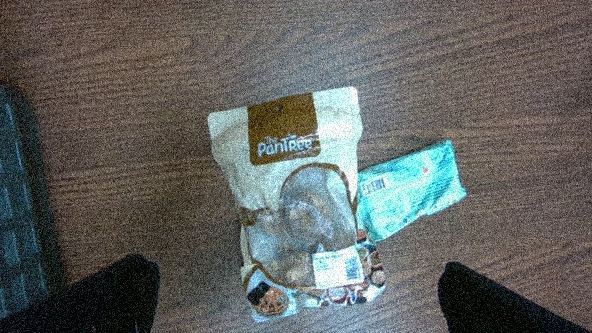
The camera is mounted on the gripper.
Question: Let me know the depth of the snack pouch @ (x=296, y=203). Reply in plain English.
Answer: Along the camera's viewing axis, the snack pouch @ (x=296, y=203) is 30.0 centimeters out.

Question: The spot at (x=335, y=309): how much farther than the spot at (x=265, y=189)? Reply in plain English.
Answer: From the viewpoint, the spot at (x=335, y=309) is farther than the spot at (x=265, y=189) by approximately 5.4 centimeters.

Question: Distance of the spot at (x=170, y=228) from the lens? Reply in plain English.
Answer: Relative to the camera, the spot at (x=170, y=228) sits at a depth of 31.9 centimeters.

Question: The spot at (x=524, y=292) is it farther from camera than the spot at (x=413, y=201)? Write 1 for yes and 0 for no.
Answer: 1

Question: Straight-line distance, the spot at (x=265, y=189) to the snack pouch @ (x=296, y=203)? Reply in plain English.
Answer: The real-world distance between the spot at (x=265, y=189) and the snack pouch @ (x=296, y=203) is approximately 3.4 centimeters.

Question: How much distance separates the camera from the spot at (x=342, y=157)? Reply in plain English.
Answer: The camera is separated from the spot at (x=342, y=157) by 30.8 centimeters.

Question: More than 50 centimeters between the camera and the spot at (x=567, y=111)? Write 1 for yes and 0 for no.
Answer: 0

